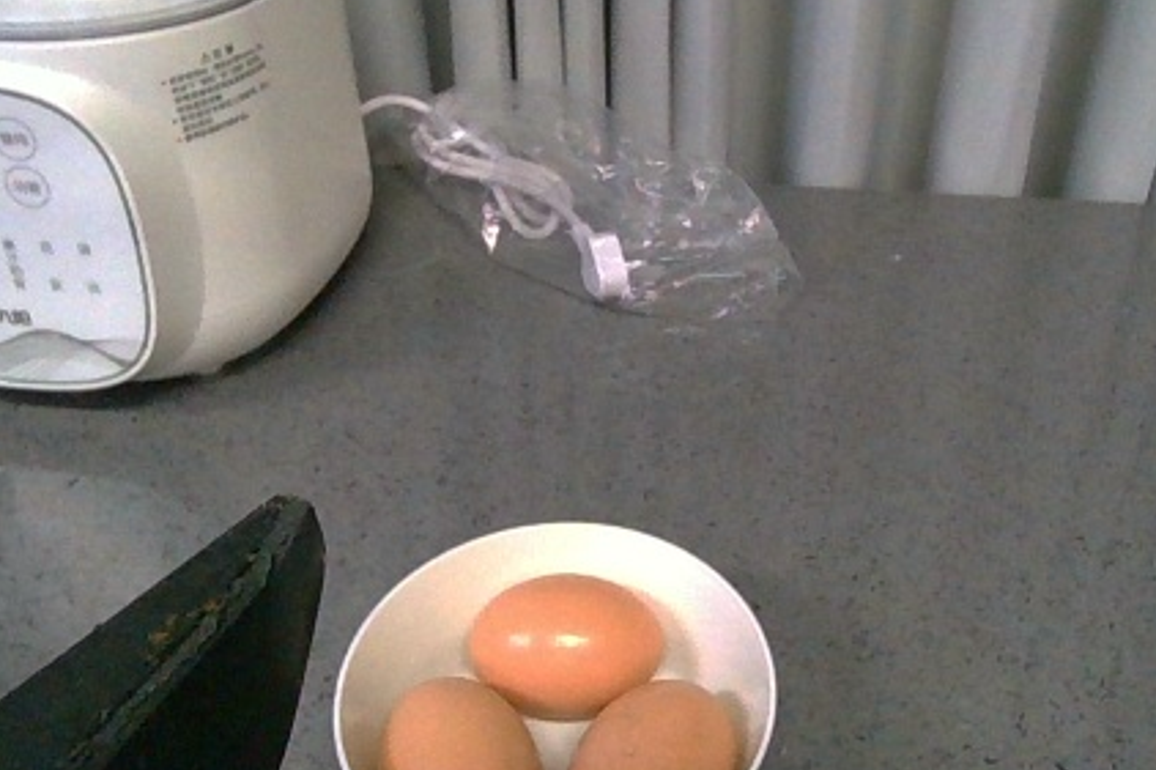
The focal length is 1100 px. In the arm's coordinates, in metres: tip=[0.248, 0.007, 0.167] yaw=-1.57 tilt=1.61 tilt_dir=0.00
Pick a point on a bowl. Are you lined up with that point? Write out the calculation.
Bowl: at (368, 650)
Spot straight below the gripper: below the image
Error right in the image ≈ -0.091 m
Error up in the image ≈ 0.143 m
Image right, in the arm's axes = (cos(yaw), sin(yaw)) = (cos(-1.57), sin(-1.57)) = (0.001, -1.000)
Image up, in the arm's axes = (-sin(yaw), cos(yaw)) = (1.000, 0.001)
Move = error right · image right + error up · image up = -0.091 · (0.001, -1.000) + 0.143 · (1.000, 0.001) = (0.143, 0.091) m
Target = tip + move = (0.248, 0.007) + (0.143, 0.091) = (0.391, 0.098) m
Distance to move = √(0.143² + 0.091²) = 0.169 m
Lined up (within 0.02 m)? 0.169 ≥ 0.02, so no
